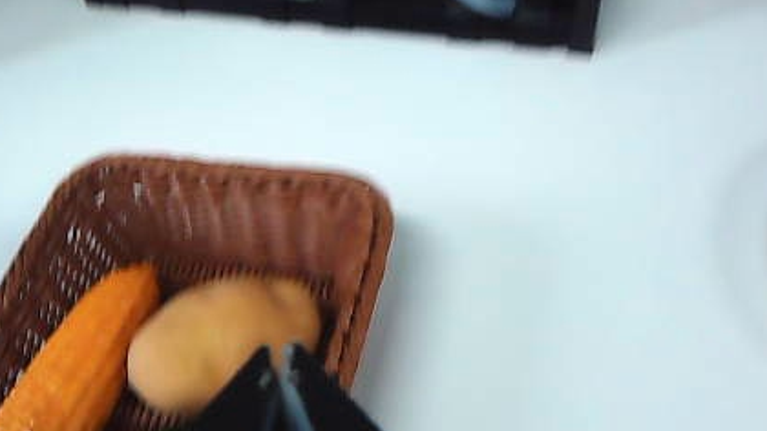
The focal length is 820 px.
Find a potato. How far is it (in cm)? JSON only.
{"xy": [225, 342], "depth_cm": 36.4}
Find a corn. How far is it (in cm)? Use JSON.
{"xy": [68, 386], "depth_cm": 38.7}
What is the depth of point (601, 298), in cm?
42.9
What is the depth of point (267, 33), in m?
0.622
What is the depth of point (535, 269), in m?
0.448
